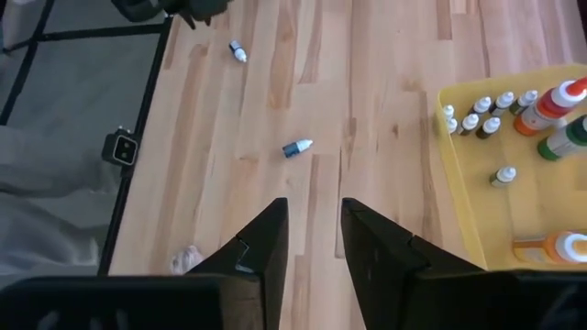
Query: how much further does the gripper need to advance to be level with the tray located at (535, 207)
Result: 25.4 cm
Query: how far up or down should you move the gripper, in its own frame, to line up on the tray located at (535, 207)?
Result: down by 13.9 cm
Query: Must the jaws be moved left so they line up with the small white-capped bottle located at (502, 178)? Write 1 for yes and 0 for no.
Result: 0
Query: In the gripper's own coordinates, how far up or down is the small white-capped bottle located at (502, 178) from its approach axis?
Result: down by 9.8 cm
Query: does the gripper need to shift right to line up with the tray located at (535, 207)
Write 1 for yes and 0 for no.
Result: 1
